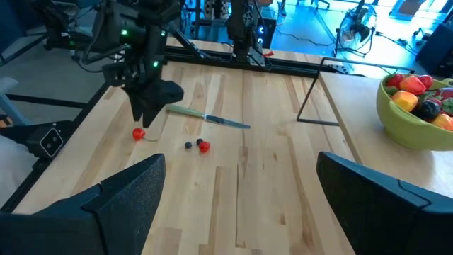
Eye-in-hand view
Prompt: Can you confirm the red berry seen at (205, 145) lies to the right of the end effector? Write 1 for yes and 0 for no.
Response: 0

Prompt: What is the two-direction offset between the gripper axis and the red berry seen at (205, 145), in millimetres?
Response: Left: 53 millimetres, then down: 153 millimetres

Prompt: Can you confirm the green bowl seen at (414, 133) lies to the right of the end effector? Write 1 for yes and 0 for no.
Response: 1

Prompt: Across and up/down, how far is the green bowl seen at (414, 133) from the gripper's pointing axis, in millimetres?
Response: Right: 238 millimetres, then down: 57 millimetres

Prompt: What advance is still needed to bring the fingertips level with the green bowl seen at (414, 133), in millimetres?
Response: About 182 millimetres

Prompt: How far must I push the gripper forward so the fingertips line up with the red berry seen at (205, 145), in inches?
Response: About 13.8 inches

